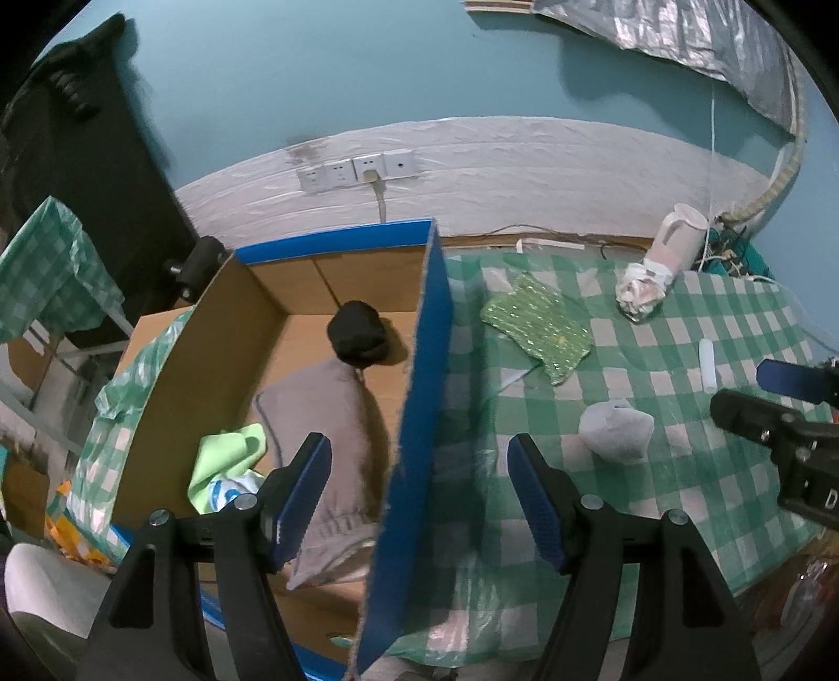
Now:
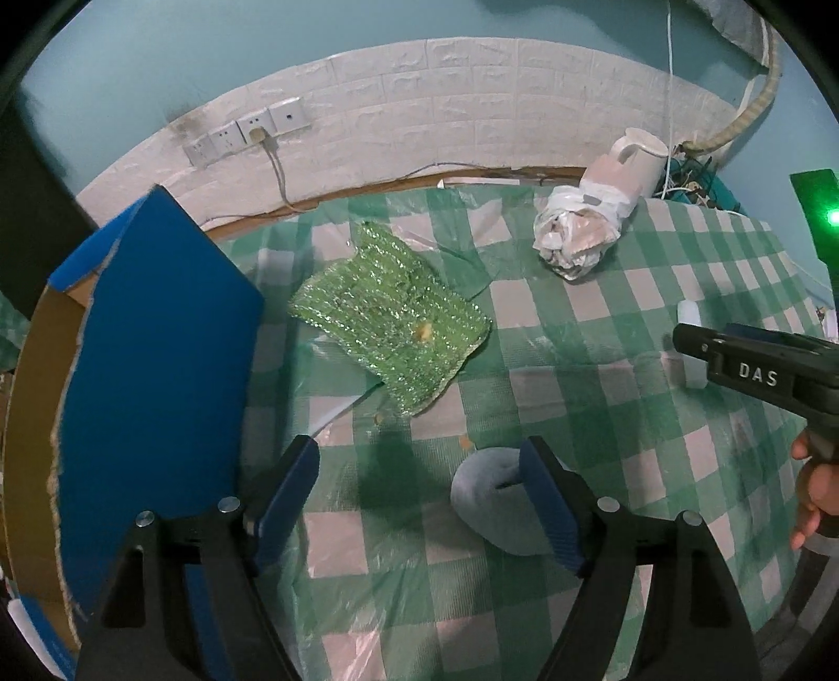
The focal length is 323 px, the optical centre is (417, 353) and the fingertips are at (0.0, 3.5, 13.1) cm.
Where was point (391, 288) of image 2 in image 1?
[542, 313]
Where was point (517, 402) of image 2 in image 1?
[607, 385]
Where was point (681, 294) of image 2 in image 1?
[702, 335]
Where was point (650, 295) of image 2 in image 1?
[682, 335]
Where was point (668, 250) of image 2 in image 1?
[696, 306]
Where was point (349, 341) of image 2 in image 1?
[522, 339]
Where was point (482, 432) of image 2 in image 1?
[590, 399]
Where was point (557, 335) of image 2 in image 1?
[628, 352]
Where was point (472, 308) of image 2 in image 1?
[583, 331]
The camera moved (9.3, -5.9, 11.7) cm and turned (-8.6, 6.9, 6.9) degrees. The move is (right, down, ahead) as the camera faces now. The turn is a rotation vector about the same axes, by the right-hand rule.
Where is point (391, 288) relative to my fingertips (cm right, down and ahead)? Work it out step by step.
Same point in image 1: (542, 313)
Lens distortion: too large to triangulate
Depth by eye ≈ 18.3 cm
Right of the camera = (x - centre x) · depth / focal length = (391 - 417) · 18.3 / 323 = -1.5 cm
Down from the camera = (y - centre y) · depth / focal length = (288 - 353) · 18.3 / 323 = -3.7 cm
From the fingertips = (right, down, depth) - fingertips = (-1.5, -3.7, 18.3) - (0.0, 3.5, 13.1) = (-1.5, -7.2, 5.2) cm
If I closed now, would that point be between the fingertips? no
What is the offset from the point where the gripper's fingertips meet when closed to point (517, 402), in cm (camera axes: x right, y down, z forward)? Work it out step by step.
Same point in image 1: (607, 385)
Lens distortion: noticeable, but triangulation still works here
Corrected for the turn = (607, 385) rotated by (8.6, -6.9, -6.9) degrees = (558, 317)
Shift in y = 317 - 402 = -85 px
Pixels from centre = 317 - 353 = -36 px
Depth = (focal length · move down - pixels from centre · move ahead) / shift = (323 · (-5.9) - (-36) · 11.7) / (-85) = (-1905.7 - (-421.2)) / (-85) = -1484.5 / (-85) = 17.5 cm
Right of the camera ≈ 5.7 cm
Down from the camera ≈ 2.8 cm
From the fingertips = (right, down, depth) - fingertips = (5.7, 2.8, 17.5) - (0.0, 3.5, 13.1) = (5.7, -0.7, 4.4) cm
If I closed now, would that point be between the fingertips? no
